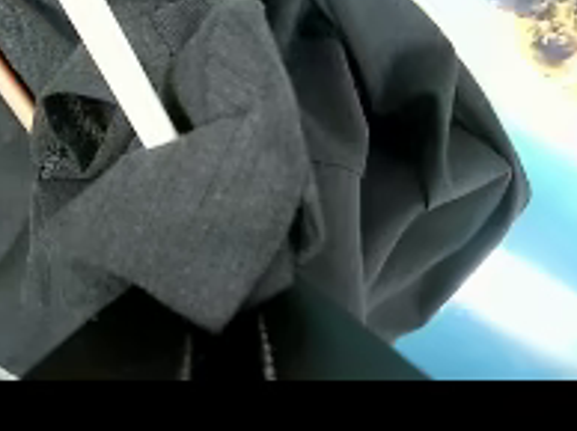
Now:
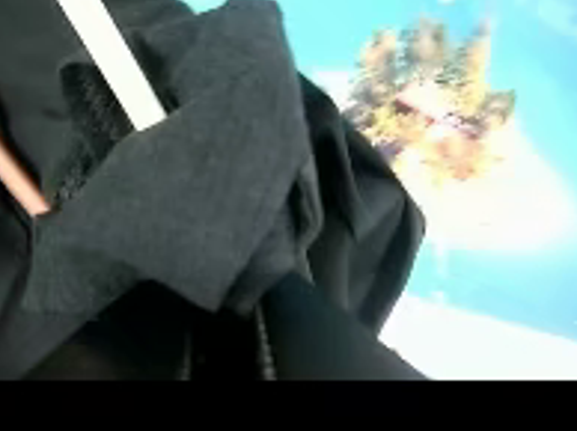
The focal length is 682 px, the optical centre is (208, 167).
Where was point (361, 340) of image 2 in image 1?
on the gripper
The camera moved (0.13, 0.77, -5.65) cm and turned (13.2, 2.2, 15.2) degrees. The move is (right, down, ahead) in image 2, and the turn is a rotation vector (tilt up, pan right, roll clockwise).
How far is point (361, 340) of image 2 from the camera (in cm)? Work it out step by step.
Match in image 1: it moves with the camera, so can't triangulate
Estimated depth ≈ 13.4 cm
